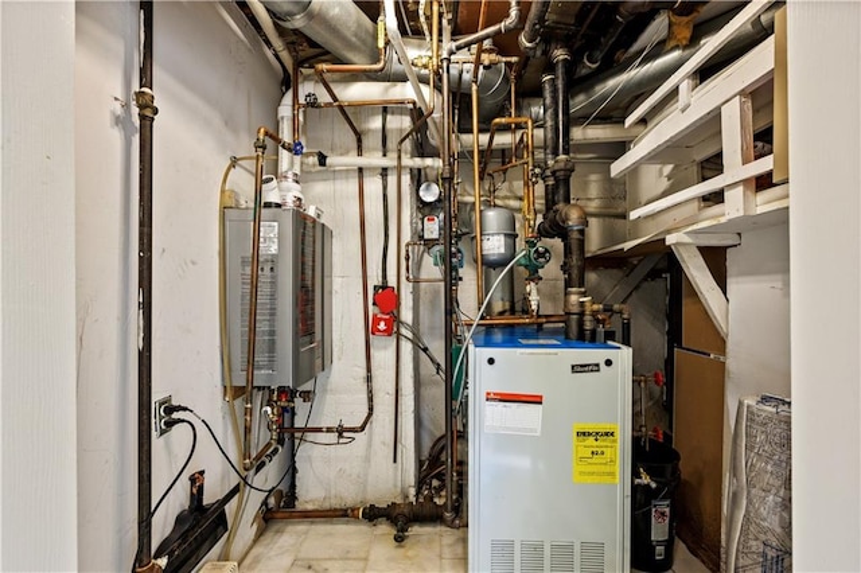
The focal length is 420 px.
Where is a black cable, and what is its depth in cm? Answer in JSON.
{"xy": [385, 203], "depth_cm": 177.7}
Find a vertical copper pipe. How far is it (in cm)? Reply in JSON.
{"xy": [450, 283], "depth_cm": 152.7}
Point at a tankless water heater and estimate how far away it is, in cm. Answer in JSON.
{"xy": [280, 296], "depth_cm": 140.1}
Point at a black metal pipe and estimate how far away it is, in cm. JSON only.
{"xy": [563, 127], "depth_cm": 170.0}
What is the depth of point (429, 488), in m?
1.851
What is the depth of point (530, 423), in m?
1.243
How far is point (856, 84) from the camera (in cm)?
59.7
